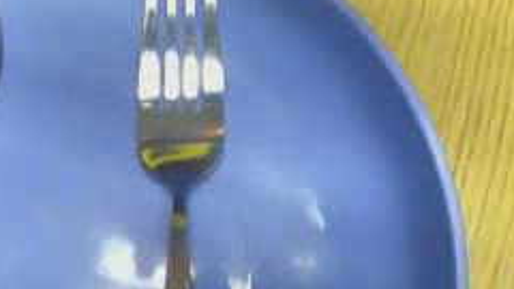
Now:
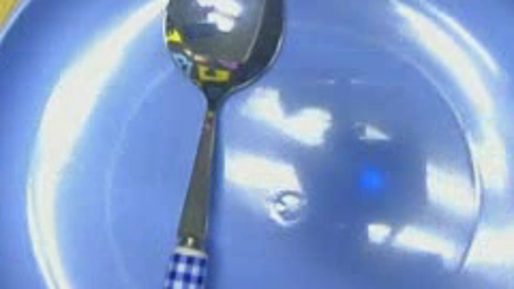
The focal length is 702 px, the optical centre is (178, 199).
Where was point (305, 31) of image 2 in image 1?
[28, 65]
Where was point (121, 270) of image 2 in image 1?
out of view
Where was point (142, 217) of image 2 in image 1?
out of view
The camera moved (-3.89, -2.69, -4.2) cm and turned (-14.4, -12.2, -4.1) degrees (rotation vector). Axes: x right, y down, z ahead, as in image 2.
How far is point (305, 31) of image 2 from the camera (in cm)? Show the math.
Match in image 1: (28, 65)
Lens distortion: too large to triangulate
Depth: about 20.8 cm
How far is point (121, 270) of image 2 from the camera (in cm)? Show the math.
Match in image 1: out of view, so can't triangulate
Depth: about 22.0 cm
